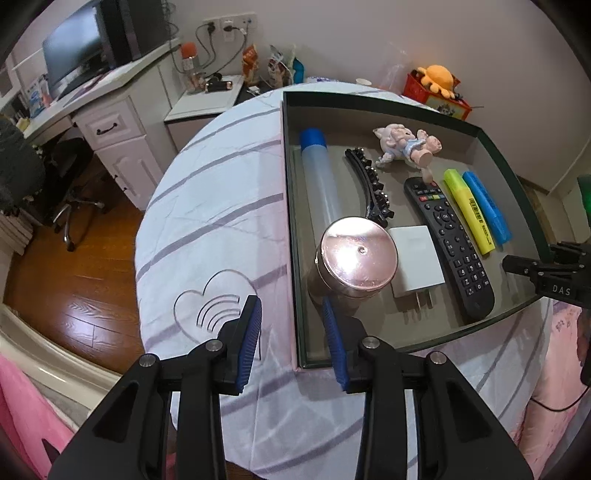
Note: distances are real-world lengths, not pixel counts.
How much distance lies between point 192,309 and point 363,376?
126 mm

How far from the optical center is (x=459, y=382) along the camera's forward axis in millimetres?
49

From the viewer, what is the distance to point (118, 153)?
66.2 cm

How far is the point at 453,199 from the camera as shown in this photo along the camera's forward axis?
0.204 meters

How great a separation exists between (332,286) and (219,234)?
0.104 meters

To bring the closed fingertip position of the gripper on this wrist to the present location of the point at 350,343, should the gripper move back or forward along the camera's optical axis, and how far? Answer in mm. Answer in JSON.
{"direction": "back", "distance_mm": 52}

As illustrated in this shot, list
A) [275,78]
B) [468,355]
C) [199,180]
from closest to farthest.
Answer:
[468,355] < [199,180] < [275,78]

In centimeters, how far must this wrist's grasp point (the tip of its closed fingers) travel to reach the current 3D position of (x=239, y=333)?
5.4

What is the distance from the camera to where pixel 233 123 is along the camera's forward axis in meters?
0.249

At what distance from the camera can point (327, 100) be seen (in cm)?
20.4

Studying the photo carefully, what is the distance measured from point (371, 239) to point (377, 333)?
0.246ft

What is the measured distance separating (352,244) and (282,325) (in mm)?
74

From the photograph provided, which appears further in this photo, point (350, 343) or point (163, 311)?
point (163, 311)

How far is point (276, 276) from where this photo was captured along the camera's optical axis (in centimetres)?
16.3

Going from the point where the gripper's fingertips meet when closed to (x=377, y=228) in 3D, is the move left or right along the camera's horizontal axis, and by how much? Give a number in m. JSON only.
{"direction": "right", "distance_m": 0.048}

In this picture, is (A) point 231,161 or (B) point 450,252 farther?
(A) point 231,161

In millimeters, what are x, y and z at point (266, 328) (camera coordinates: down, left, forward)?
(58, 16, 145)

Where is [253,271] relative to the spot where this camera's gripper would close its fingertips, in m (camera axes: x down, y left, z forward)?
(-0.014, 0.026, 0.033)

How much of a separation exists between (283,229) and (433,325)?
0.479 ft

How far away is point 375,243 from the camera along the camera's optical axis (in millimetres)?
115

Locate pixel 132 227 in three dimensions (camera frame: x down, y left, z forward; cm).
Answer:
(-8.3, 82.7, 98.9)

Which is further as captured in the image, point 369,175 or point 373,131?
point 373,131

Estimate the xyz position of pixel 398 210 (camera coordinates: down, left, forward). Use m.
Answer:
(-0.030, -0.100, 0.193)

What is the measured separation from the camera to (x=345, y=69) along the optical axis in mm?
854

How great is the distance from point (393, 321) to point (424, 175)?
137 mm

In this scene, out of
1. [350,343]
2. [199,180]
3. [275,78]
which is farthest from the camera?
[275,78]

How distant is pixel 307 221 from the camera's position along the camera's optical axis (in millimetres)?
175
